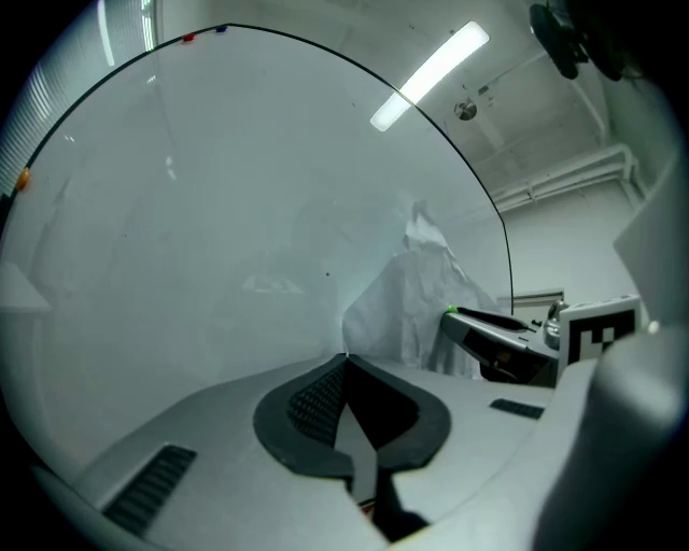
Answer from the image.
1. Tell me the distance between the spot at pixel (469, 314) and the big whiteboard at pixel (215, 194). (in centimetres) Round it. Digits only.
27
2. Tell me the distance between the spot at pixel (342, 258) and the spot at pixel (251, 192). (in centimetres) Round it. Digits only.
8
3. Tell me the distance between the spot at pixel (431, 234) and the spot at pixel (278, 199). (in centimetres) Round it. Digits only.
17
